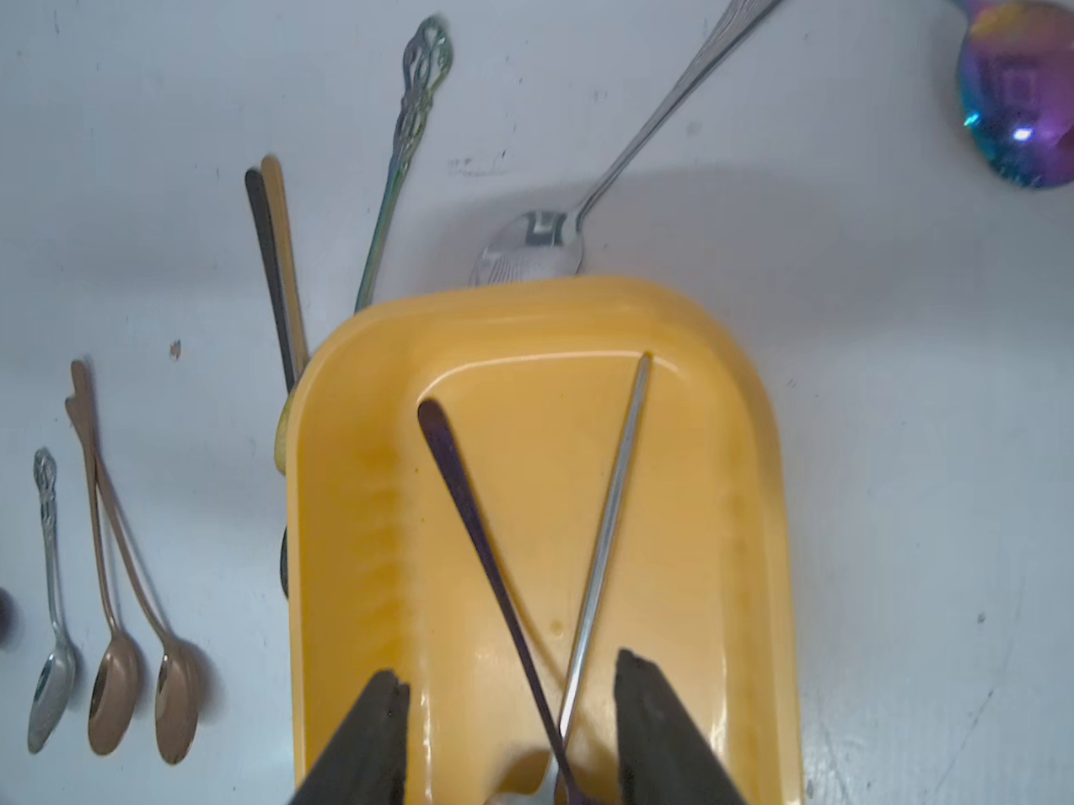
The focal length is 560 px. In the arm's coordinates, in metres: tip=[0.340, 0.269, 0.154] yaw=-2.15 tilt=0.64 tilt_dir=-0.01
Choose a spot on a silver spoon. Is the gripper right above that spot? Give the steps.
Silver spoon: pixel (609, 517)
Where the gripper would land: (476, 687)
Error right in the picture ~ 0.001 m
Error up in the picture ~ 0.002 m
Picture right, in the arm's axes = (cos(yaw), sin(yaw)) = (cos(-2.15), sin(-2.15)) = (-0.547, -0.837)
Picture up, in the arm's axes = (-sin(yaw), cos(yaw)) = (0.837, -0.547)
Move = error right * picture right + error up * picture up = 0.001 * (-0.547, -0.837) + 0.002 * (0.837, -0.547) = (0.001, -0.002) m
Target = tip + move = (0.340, 0.269) + (0.001, -0.002) = (0.341, 0.267) m
Distance to move = sqrt(0.001**2 + (-0.002)**2) = 0.002 m
Lined up (within 0.02 m)? 0.002 < 0.02, so yes
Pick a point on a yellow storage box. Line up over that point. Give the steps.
Yellow storage box: pixel (352, 500)
Where the gripper would land: (476, 687)
Error right in the picture ~ -0.096 m
Error up in the picture ~ 0.006 m
Picture right, in the arm's axes = (cos(yaw), sin(yaw)) = (cos(-2.15), sin(-2.15)) = (-0.547, -0.837)
Picture up, in the arm's axes = (-sin(yaw), cos(yaw)) = (0.837, -0.547)
Move = error right * picture right + error up * picture up = -0.096 * (-0.547, -0.837) + 0.006 * (0.837, -0.547) = (0.058, 0.077) m
Target = tip + move = (0.340, 0.269) + (0.058, 0.077) = (0.398, 0.346) m
Distance to move = sqrt(0.058**2 + 0.077**2) = 0.096 m
Lined up to begin with (within 0.02 m)? 0.096 >= 0.02, so no
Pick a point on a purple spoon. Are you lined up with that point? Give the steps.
Purple spoon: pixel (480, 528)
Where the gripper would land: (476, 687)
Error right in the picture ~ -0.053 m
Error up in the picture ~ -0.006 m (measured parallel to the ground, though from here the point appears above the landing spot)
Picture right, in the arm's axes = (cos(yaw), sin(yaw)) = (cos(-2.15), sin(-2.15)) = (-0.547, -0.837)
Picture up, in the arm's axes = (-sin(yaw), cos(yaw)) = (0.837, -0.547)
Move = error right * picture right + error up * picture up = -0.053 * (-0.547, -0.837) + (-0.006) * (0.837, -0.547) = (0.024, 0.048) m
Target = tip + move = (0.340, 0.269) + (0.024, 0.048) = (0.364, 0.317) m
Distance to move = sqrt(0.024**2 + 0.048**2) = 0.054 m
Lined up (within 0.02 m)? 0.054 >= 0.02, so no
